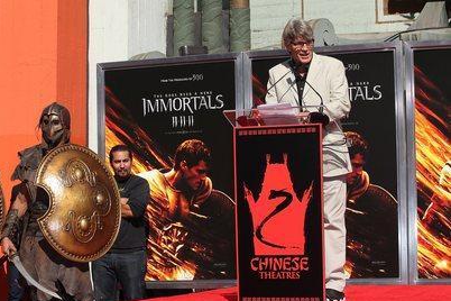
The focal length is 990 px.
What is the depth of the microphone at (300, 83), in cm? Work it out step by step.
Edge pixels: (292, 59), (314, 123)
True size across the line of sight: about 38.0 cm
Apparent size = sqrt((314 - 292)^2 + (123 - 59)^2) = 68 px
Depth = focal length * true size / apparent size = 990 * 38.0 / 68 = 553.2 cm
